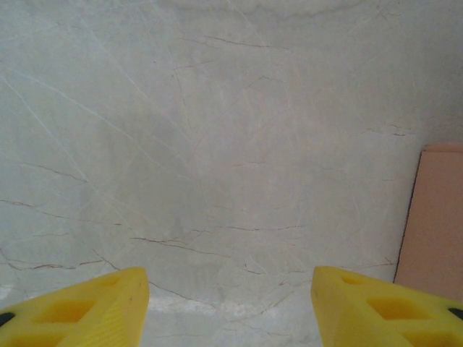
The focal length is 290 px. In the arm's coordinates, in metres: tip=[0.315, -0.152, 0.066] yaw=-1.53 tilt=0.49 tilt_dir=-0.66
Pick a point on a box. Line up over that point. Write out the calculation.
Box: pixel (430, 267)
Going straight down, the gripper lands at: (196, 239)
Error right in the picture ~ 0.132 m
Error up in the picture ~ -0.025 m
Picture right, in the arm's axes = (cos(yaw), sin(yaw)) = (cos(-1.53), sin(-1.53)) = (0.041, -0.999)
Picture up, in the arm's axes = (-sin(yaw), cos(yaw)) = (0.999, 0.041)
Move = error right * picture right + error up * picture up = 0.132 * (0.041, -0.999) + (-0.025) * (0.999, 0.041) = (-0.020, -0.133) m
Target = tip + move = (0.315, -0.152) + (-0.020, -0.133) = (0.295, -0.285) m
Distance to move = sqrt((-0.020)**2 + (-0.133)**2) = 0.134 m
Lined up before moving (within 0.02 m)? 0.134 >= 0.02, so no
